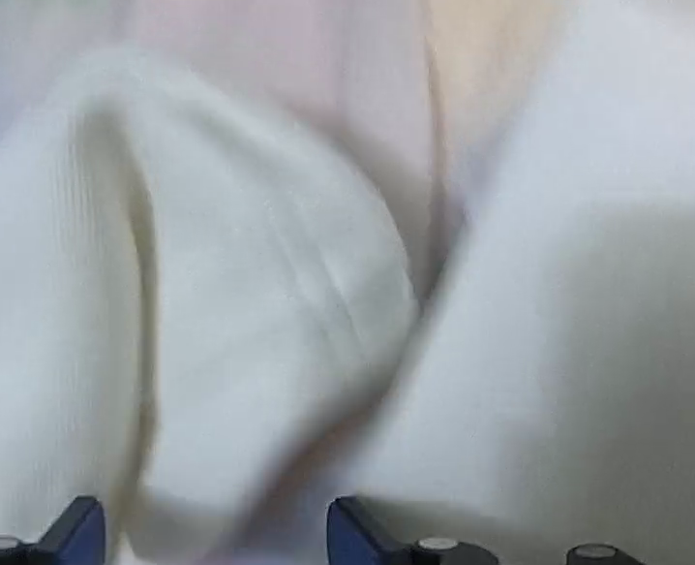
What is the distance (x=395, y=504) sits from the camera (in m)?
0.140

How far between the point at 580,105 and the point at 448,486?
0.087m

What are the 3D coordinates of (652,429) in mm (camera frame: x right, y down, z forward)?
(57, 25, 123)

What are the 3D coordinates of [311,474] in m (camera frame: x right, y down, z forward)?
(-0.007, 0.041, 0.150)

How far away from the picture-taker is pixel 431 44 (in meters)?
0.199

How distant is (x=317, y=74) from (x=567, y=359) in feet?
0.418

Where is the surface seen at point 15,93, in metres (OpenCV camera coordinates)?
(-0.184, -0.112, 0.369)

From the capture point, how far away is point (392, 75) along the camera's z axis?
0.201 m

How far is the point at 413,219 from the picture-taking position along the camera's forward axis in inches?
6.77

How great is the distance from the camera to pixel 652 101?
142 mm

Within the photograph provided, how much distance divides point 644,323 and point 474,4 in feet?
0.356

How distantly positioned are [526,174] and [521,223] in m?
0.012

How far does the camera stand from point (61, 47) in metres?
0.355

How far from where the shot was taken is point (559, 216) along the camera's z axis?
0.148 metres

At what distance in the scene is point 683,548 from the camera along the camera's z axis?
112 millimetres

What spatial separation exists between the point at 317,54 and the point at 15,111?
0.220m

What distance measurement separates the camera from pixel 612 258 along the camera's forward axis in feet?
0.453

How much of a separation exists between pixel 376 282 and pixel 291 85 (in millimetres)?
108
